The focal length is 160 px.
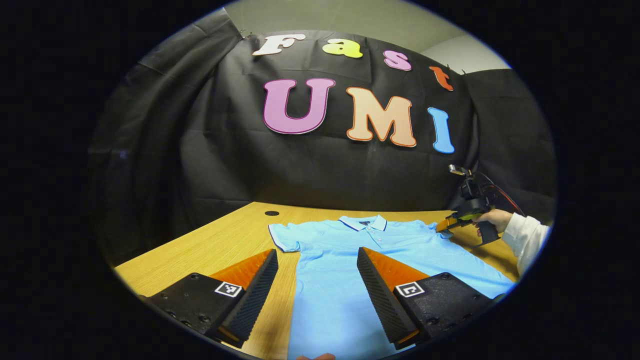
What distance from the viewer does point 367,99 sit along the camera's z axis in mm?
608

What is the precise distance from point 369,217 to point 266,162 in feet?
1.576

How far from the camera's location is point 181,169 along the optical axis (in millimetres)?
611

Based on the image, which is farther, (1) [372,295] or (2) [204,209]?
(2) [204,209]

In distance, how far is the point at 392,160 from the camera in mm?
646

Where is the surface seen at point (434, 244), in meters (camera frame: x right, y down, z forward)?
(0.298, 0.178, 0.303)

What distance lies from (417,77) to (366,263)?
3.440ft

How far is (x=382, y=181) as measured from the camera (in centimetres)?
66.0

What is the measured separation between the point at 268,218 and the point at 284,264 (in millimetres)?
259

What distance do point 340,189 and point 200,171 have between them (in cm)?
67.7

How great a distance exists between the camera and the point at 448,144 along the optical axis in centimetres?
62.9

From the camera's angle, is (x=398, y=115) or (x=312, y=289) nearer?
(x=312, y=289)

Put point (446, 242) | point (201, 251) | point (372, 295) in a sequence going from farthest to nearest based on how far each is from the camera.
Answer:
point (446, 242)
point (201, 251)
point (372, 295)

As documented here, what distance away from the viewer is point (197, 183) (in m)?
0.632

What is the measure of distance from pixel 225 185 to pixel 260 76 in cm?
62.8

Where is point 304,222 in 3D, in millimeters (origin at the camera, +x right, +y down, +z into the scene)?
(-47, 139, 493)

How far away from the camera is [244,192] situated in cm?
66.0

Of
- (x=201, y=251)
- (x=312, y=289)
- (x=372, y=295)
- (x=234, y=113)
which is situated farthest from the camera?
(x=234, y=113)

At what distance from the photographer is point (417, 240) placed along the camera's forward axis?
0.340m

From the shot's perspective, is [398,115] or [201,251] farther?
[398,115]

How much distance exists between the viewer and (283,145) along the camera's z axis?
633 millimetres

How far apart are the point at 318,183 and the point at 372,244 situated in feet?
1.247

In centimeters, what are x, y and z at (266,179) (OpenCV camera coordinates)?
(-22.2, -2.2, 65.4)
